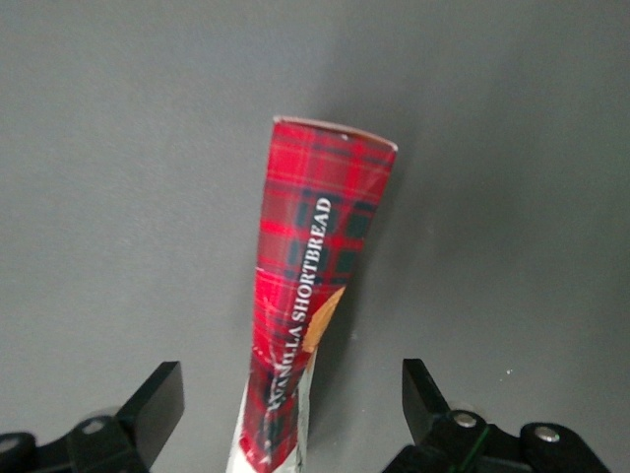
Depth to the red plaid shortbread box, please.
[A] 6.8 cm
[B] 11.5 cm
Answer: [B]
